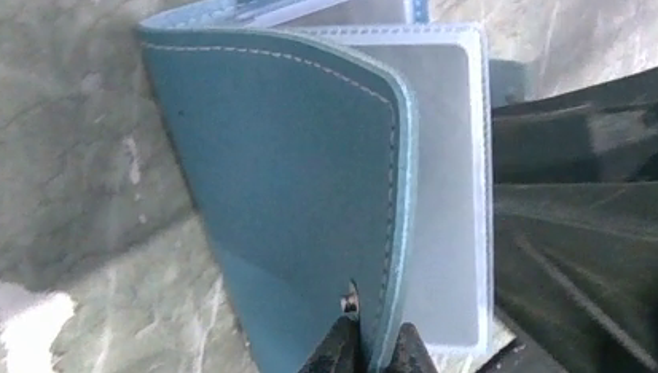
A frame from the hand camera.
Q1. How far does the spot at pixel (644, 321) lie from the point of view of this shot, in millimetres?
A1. About 155 mm.

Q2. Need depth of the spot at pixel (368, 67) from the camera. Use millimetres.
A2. Estimated at 115 mm.

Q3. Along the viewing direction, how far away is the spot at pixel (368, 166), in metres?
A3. It's 0.121 m away.

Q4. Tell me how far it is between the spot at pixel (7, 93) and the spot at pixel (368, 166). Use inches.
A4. They're about 2.7 in apart.

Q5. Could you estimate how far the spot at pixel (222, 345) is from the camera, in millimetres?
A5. Roughly 191 mm.

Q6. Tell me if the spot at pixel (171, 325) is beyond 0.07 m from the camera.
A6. yes

